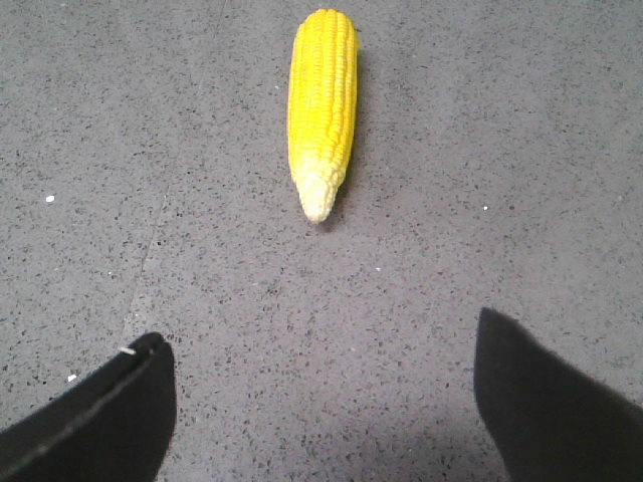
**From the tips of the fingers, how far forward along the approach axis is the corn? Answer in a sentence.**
In the pointing direction, the distance still to close between the jaws and the corn is 24.8 cm.

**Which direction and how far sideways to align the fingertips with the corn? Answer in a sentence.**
With respect to the gripper tips, the lateral displacement of the corn is 0.2 cm left.

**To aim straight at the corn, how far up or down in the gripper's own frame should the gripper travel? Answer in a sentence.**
Relative to where the jaws point in the wrist view, the corn is 4.0 cm up.

